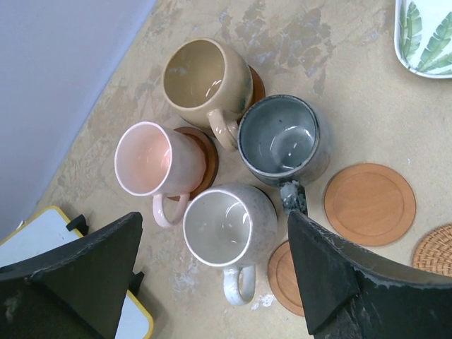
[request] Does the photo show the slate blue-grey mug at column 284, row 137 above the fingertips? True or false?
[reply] true
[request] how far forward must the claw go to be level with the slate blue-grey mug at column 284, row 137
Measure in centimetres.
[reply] 17cm
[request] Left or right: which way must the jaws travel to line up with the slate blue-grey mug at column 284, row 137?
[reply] right
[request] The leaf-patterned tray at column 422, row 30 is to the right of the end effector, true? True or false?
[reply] true
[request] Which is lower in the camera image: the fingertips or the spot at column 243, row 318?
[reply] the spot at column 243, row 318
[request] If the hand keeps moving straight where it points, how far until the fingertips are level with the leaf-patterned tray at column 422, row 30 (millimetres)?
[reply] 228mm
